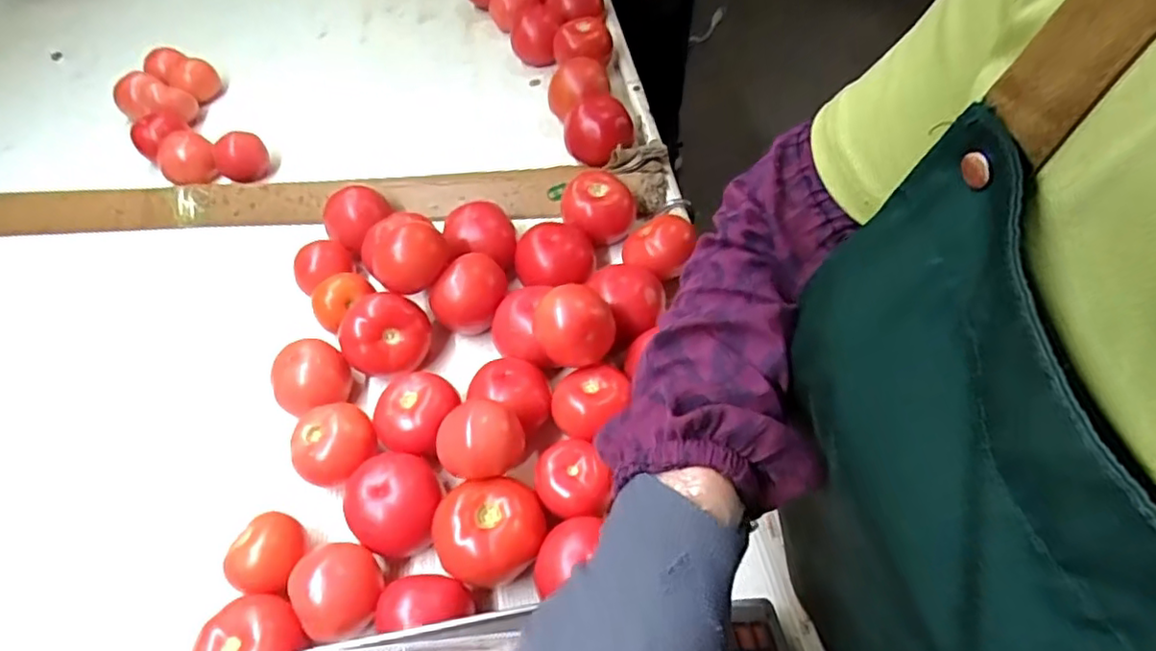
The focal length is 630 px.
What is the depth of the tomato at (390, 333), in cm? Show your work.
Edges: (337, 333), (432, 333)
Real span ≈ 8.7 cm
Apparent span = 432 − 337 = 95 px
Depth = focal length × real span / apparent span = 630 × 8.7 / 95 = 57.7 cm
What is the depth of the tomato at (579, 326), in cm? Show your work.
Edges: (532, 326), (616, 326)
Real span ≈ 7.0 cm
Apparent span = 616 − 532 = 84 px
Depth = focal length × real span / apparent span = 630 × 7.0 / 84 = 52.5 cm
